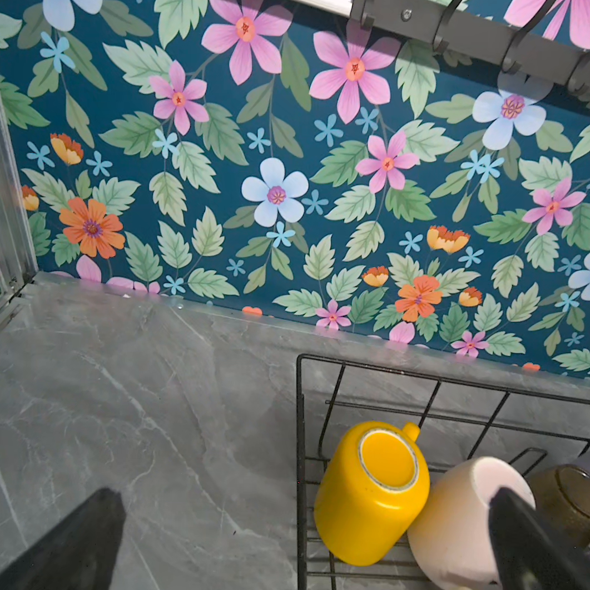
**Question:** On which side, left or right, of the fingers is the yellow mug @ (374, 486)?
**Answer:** Right.

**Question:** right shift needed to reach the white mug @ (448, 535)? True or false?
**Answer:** True.

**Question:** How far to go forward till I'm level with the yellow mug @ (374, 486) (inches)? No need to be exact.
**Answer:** About 5 inches.

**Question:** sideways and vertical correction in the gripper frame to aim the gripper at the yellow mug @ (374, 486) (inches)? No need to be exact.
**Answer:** Right by 2 inches and down by 6 inches.

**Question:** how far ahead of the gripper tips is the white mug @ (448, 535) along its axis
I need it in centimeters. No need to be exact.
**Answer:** About 13 centimeters.

